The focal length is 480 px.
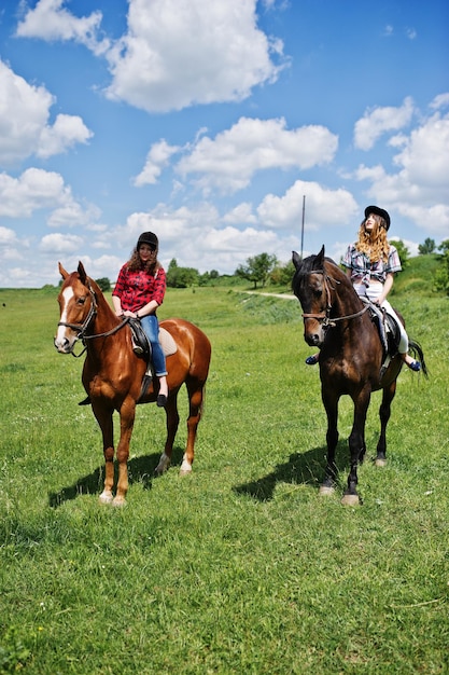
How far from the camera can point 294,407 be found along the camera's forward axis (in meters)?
11.1

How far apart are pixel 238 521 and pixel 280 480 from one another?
153 centimetres

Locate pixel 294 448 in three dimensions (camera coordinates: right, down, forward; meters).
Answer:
(1.21, 1.91, 8.30)

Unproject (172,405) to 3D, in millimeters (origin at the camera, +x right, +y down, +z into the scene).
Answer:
(-875, 1158, 8102)

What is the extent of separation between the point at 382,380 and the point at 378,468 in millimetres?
1407

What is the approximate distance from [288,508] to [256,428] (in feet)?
12.0

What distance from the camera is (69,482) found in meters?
7.02

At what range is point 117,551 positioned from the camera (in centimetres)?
495

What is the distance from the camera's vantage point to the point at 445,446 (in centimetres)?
758

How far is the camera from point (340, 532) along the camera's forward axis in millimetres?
5242

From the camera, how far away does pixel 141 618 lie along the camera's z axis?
397cm

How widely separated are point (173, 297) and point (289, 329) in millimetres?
46435

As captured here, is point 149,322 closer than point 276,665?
No

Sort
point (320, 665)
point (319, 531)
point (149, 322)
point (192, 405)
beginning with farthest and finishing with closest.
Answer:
1. point (192, 405)
2. point (149, 322)
3. point (319, 531)
4. point (320, 665)

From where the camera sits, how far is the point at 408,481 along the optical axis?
21.3 feet

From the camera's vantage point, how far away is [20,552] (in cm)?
488

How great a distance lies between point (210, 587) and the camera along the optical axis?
4.36 metres

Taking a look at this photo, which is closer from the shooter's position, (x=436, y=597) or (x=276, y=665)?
(x=276, y=665)

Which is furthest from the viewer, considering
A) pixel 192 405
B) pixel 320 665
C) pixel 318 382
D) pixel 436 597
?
pixel 318 382

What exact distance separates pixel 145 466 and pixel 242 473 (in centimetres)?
176

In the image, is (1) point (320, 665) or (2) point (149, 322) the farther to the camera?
(2) point (149, 322)

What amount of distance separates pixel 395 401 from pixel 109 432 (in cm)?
644

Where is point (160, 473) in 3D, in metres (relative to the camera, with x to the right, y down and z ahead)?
(-1.01, 2.17, 7.62)
